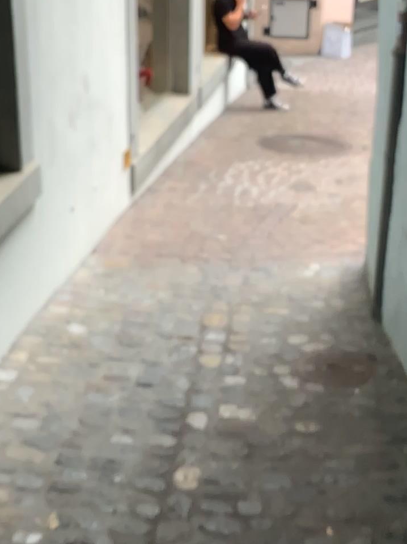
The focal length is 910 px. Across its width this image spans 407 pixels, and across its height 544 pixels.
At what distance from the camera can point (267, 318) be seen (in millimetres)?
3908

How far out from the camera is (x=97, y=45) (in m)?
4.62

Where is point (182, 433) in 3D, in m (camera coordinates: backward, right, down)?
(-3.02, -0.07, 0.52)

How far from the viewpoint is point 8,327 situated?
141 inches

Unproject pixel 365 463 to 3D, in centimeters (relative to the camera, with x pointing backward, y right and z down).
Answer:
(-284, 49, 58)

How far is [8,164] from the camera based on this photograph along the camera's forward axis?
11.5 feet

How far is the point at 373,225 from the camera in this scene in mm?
3729

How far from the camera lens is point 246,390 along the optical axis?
3.30m

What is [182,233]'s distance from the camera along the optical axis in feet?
16.1

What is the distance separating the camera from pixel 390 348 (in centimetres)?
349

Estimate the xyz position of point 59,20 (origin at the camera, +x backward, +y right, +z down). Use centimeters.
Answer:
(-395, -64, -111)

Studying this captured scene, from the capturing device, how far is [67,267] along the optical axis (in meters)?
4.33
